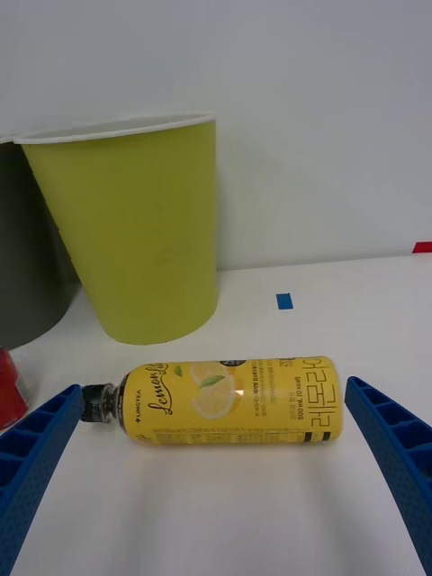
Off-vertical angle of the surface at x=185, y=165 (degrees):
9 deg
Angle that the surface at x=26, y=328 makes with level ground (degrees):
87 deg
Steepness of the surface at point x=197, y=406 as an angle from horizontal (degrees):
47 deg
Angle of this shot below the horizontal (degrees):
30 deg
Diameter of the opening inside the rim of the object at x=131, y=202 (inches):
7 in
